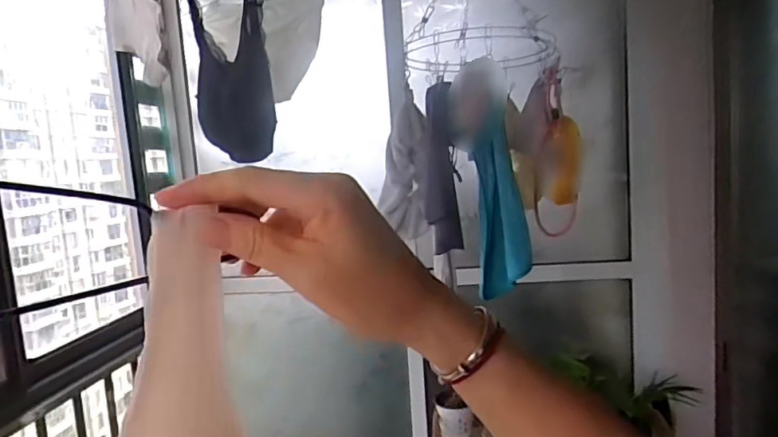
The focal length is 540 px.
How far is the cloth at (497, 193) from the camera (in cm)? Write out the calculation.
Opposite edges: (492, 109), (506, 292)
Real span ≈ 33.8 cm
Span in the image = √((506 − 492)² + (292 − 109)²) = 184 px
Distance from the camera = focal length × real span ÷ span in the image = 540 × 33.8 ÷ 184 = 99.2 cm
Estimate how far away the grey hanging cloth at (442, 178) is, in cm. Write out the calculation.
Opposite edges: (431, 86), (446, 252)
Real span ≈ 31.8 cm
Span in the image = √((446 − 431)² + (252 − 86)²) = 167 px
Distance from the camera = focal length × real span ÷ span in the image = 540 × 31.8 ÷ 167 = 102.8 cm
